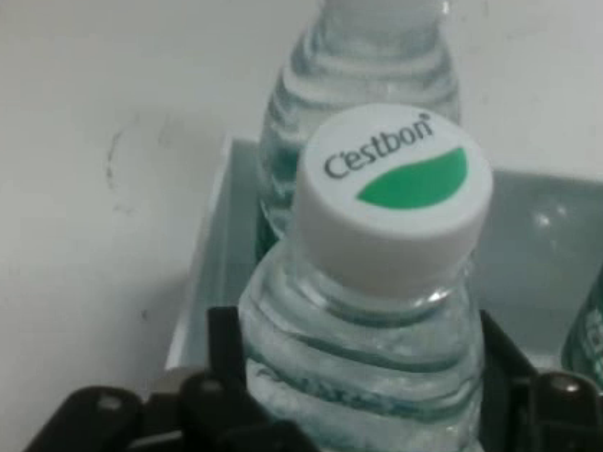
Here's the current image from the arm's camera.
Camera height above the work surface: 309 millimetres
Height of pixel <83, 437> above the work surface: 199 millimetres
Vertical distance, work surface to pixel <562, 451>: 203 millimetres
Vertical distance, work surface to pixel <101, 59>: 0 millimetres
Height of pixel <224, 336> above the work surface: 173 millimetres
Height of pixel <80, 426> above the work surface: 198 millimetres
